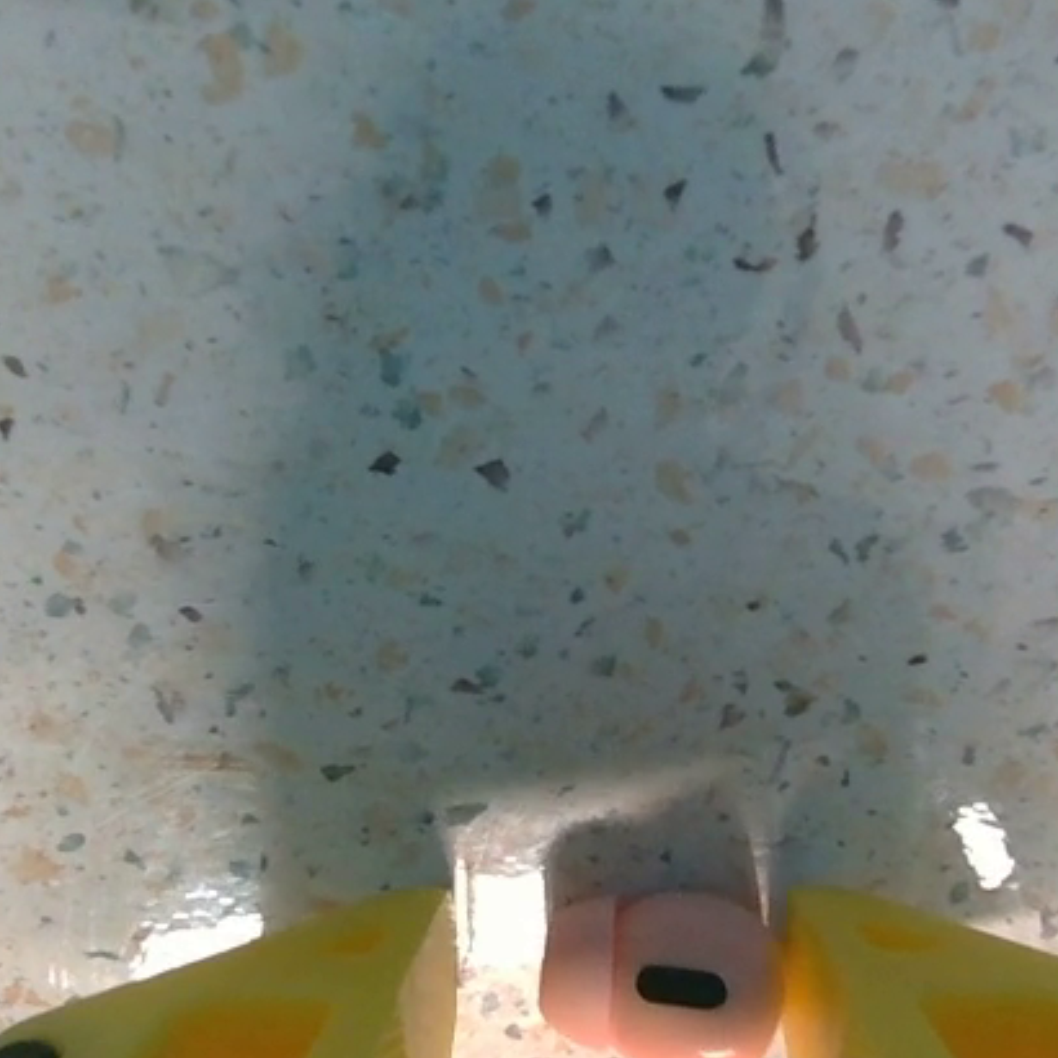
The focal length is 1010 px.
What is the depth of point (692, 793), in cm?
9.0
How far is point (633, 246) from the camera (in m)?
0.075
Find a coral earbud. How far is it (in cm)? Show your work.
Location: (667, 981)
Edge pixels: (558, 1030), (775, 1030)
Size in the image = 775 − 558 = 217 px
Actual size ≈ 1.8 cm
Distance from the camera = focal length × actual size / size in the image = 1010 × 1.8 / 217 = 8.4 cm
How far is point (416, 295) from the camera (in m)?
0.075
